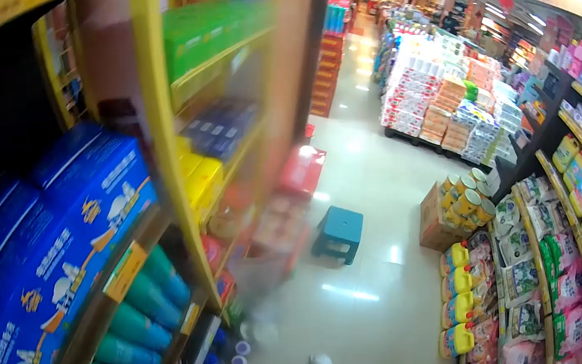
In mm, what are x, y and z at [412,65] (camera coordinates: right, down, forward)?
(1189, -1123, 2155)

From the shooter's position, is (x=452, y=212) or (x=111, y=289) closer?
(x=111, y=289)

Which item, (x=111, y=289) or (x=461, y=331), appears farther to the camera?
(x=461, y=331)

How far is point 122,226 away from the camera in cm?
28.9

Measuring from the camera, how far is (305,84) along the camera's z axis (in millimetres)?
1223

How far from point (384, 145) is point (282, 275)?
1737 millimetres

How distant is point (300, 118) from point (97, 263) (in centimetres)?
117.6

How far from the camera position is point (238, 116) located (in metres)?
0.717

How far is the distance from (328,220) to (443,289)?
994 millimetres

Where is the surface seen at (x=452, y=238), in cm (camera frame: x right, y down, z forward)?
(122.6, 43.2, 167.3)

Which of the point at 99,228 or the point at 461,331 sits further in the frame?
the point at 461,331

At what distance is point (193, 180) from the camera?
1.647 ft

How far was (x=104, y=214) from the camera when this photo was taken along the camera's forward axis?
0.825 ft

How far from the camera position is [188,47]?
0.957ft

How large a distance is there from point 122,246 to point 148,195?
8.6 cm

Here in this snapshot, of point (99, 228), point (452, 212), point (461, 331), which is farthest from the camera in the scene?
point (452, 212)

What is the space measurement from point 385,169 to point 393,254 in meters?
0.792

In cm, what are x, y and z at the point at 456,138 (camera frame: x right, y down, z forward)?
(190.1, -48.4, 252.3)

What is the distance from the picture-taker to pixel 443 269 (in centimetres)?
158.0

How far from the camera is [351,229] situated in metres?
1.519

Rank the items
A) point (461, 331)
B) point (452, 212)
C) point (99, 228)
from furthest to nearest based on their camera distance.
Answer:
point (452, 212), point (461, 331), point (99, 228)

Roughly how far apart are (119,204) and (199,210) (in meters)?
0.230

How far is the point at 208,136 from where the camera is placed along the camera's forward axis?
654 millimetres
